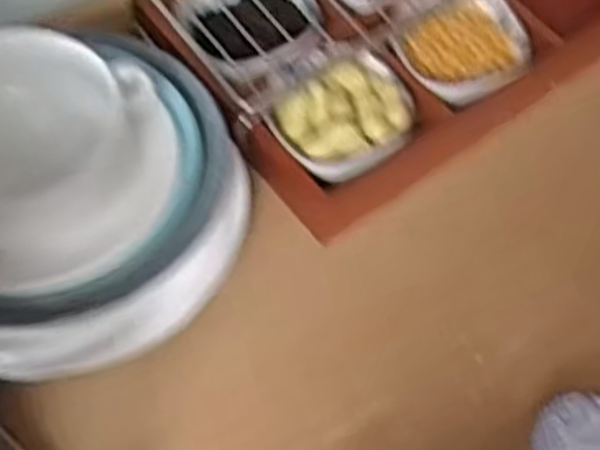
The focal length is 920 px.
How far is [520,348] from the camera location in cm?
56.3

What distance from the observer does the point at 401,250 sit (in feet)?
1.954

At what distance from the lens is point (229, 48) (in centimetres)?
61.8

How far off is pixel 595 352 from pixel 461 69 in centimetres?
21.3

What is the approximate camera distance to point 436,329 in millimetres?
569

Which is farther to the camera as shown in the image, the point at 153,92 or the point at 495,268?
the point at 495,268

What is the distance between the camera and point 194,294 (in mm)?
550

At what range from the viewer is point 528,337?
0.568 m

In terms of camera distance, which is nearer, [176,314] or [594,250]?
[176,314]

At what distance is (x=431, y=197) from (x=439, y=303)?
7.9 centimetres

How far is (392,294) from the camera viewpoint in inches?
22.93

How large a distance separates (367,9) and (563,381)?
0.291 metres

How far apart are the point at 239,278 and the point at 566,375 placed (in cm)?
21.1

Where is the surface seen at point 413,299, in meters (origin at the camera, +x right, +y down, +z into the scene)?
(0.072, 0.047, 0.580)

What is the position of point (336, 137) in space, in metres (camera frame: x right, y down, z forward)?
(0.023, -0.056, 0.587)

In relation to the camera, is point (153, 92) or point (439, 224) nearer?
point (153, 92)

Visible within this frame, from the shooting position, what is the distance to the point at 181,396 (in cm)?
55.5

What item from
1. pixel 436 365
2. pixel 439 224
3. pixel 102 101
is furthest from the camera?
pixel 439 224

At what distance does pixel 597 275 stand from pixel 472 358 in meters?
0.115

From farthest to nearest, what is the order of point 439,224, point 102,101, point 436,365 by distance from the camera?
point 439,224, point 436,365, point 102,101

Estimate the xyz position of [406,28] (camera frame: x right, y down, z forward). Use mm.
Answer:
(75, -138, 639)

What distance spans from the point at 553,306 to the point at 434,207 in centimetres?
10.3

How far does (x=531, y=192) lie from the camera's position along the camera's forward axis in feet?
2.069
